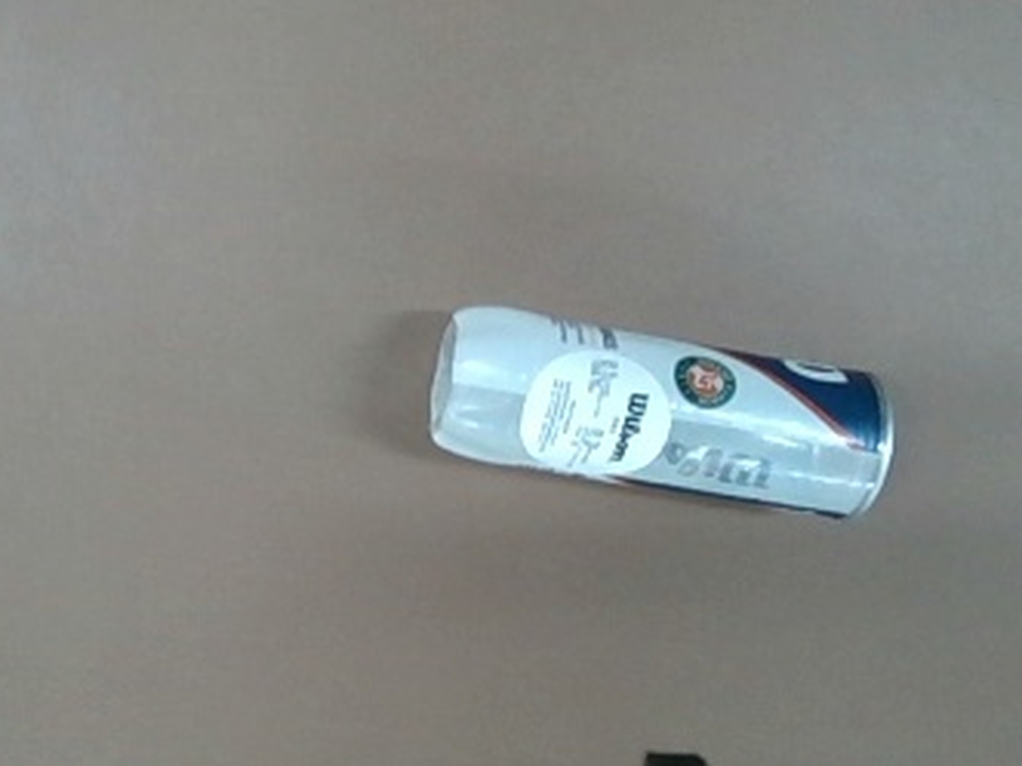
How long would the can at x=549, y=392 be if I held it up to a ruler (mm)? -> 220
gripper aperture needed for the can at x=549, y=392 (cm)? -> 6.9
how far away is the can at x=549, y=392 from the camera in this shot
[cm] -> 54.3
